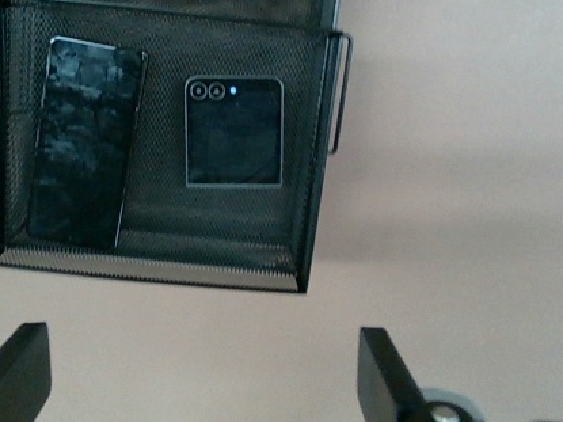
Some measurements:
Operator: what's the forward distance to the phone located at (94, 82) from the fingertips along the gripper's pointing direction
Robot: ~22.8 centimetres
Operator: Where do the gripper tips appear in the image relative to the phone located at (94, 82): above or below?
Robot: below
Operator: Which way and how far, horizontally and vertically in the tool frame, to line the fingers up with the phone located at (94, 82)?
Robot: left by 9.5 centimetres / up by 8.2 centimetres
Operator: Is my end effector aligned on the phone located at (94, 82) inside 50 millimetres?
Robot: no
